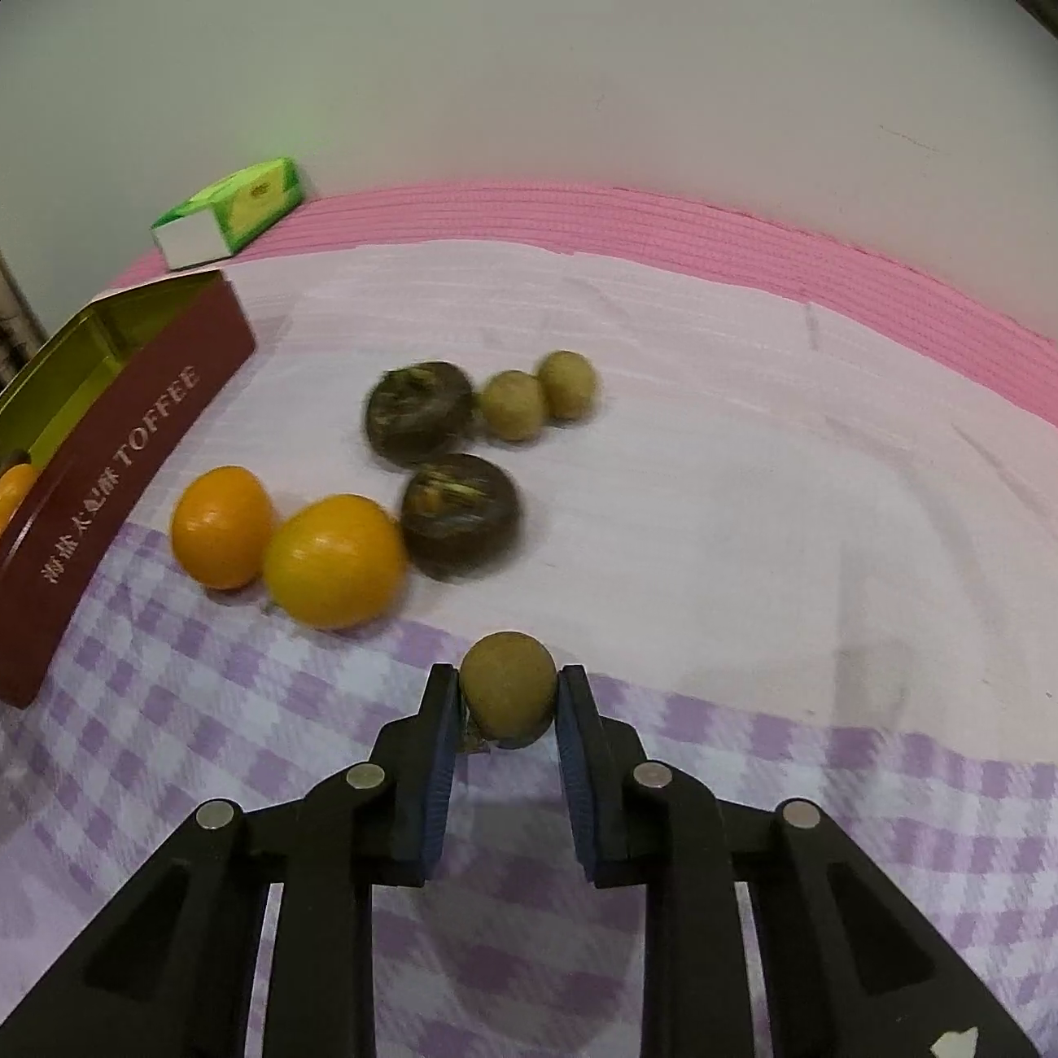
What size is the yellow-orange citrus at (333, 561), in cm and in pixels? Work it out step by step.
Real size: about 3.4 cm
Opposite edges: (314, 503), (354, 624)
Apparent size = sqrt((354 - 314)^2 + (624 - 503)^2) = 127 px
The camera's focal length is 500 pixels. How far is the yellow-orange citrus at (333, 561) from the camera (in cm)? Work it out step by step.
Distance = focal length * real size / apparent size = 500 * 3.4 / 127 = 13.4 cm
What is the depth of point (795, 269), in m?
0.254
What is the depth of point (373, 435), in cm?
16.8
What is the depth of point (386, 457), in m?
0.171
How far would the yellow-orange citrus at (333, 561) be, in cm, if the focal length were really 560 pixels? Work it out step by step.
Distance = focal length * real size / apparent size = 560 * 3.4 / 127 = 15.0 cm
